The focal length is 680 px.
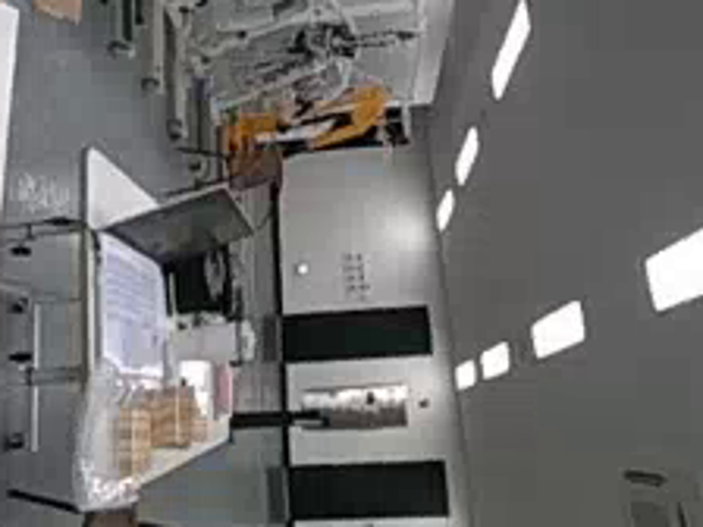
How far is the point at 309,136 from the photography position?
6738 millimetres

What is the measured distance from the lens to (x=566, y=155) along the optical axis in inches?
199.63

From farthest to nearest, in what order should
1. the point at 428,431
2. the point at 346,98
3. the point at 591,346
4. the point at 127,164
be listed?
1. the point at 428,431
2. the point at 346,98
3. the point at 591,346
4. the point at 127,164

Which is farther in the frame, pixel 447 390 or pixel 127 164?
pixel 447 390

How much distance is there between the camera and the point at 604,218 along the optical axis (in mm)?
4478

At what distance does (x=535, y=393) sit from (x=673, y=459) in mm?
2661

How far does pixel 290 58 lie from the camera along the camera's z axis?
431.4 cm

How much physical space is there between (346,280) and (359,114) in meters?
4.809

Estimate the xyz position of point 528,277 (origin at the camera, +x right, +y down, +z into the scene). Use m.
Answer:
(1.530, 0.112, 6.313)

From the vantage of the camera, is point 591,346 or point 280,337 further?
point 280,337

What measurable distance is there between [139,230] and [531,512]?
21.504ft

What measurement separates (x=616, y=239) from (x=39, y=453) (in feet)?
11.281

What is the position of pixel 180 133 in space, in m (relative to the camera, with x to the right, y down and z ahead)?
(-1.201, -0.913, 4.615)

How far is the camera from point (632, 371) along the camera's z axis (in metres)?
4.264

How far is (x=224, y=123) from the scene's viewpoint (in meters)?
6.660

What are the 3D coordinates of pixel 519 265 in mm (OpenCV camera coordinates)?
(1518, 1, 6601)

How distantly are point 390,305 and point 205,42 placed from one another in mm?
6783

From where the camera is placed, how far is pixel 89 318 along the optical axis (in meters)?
1.073

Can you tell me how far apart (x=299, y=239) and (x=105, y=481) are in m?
10.275

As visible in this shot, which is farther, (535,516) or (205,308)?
(535,516)

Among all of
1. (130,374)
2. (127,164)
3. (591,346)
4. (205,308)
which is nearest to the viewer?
(130,374)

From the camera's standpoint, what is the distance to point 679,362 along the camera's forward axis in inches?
144.11

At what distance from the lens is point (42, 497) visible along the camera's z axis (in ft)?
6.893
